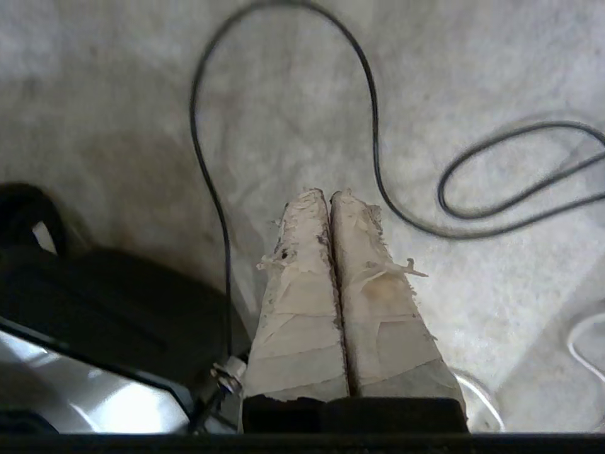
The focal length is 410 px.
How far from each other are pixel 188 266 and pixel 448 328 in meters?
0.368

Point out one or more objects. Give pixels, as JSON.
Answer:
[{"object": "looping black cable", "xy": [373, 126]}]

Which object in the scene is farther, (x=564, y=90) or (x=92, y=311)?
(x=564, y=90)

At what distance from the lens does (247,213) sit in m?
0.488

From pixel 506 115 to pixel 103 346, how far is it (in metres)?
0.438

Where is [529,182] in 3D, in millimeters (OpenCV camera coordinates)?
(259, -51, 469)

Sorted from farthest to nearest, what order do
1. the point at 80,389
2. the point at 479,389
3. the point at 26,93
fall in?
the point at 479,389 > the point at 26,93 > the point at 80,389

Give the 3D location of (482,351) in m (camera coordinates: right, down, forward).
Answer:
(0.263, 0.182, 0.597)

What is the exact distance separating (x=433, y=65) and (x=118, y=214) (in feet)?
1.285

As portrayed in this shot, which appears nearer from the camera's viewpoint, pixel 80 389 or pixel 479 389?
pixel 80 389

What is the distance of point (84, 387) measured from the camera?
282mm

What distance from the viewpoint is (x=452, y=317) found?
1.853 feet

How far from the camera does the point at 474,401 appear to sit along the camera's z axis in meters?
0.648

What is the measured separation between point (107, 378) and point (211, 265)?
248mm

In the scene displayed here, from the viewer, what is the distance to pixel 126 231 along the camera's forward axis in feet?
1.632

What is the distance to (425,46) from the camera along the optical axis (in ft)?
1.313

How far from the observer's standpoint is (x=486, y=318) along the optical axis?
0.567 m

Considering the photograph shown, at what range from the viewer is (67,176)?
0.463 m
